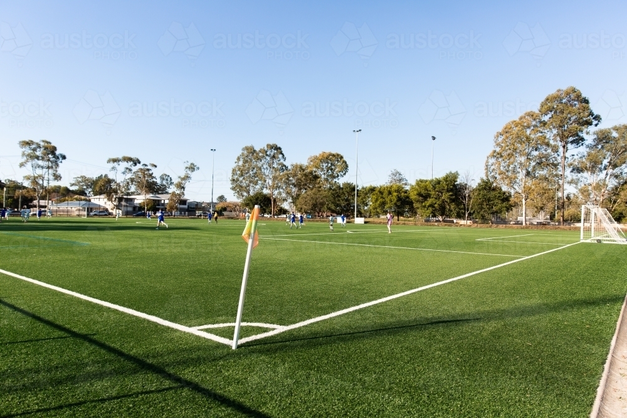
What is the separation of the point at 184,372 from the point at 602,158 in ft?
204

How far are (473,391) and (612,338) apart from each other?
9.44ft

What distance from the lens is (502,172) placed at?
5266 cm

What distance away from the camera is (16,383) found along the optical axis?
3.26m

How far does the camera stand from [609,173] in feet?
168

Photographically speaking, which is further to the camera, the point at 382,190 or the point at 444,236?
the point at 382,190

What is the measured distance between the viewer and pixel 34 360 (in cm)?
376

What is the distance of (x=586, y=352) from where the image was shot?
429cm

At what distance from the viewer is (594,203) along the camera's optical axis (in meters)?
52.0

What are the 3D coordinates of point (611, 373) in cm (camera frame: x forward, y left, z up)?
(377, -295, -163)

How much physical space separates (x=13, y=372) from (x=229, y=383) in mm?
2015

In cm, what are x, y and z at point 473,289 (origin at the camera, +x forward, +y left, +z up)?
(791, -332, -167)

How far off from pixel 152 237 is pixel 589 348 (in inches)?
798

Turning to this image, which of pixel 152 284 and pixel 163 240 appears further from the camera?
pixel 163 240

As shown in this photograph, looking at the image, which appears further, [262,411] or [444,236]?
[444,236]

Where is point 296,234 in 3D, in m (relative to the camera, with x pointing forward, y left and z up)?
(25.89, 1.13, -1.75)

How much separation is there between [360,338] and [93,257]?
1034 centimetres

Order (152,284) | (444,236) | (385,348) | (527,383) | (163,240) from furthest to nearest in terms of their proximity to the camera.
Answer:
(444,236) → (163,240) → (152,284) → (385,348) → (527,383)

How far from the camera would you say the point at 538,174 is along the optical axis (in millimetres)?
51375

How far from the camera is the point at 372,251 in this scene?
15211 mm

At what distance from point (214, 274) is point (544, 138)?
52786 mm

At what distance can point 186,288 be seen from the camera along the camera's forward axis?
7.49m

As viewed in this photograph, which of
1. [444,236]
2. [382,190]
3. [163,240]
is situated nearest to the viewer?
[163,240]
